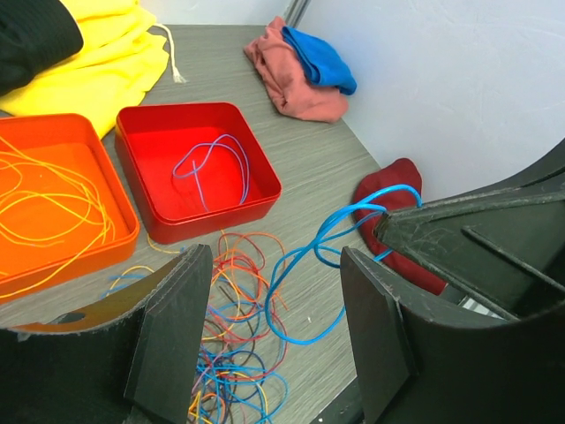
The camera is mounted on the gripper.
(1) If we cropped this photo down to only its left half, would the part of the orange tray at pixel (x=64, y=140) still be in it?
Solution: Yes.
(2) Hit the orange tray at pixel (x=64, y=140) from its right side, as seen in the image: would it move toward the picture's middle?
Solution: No.
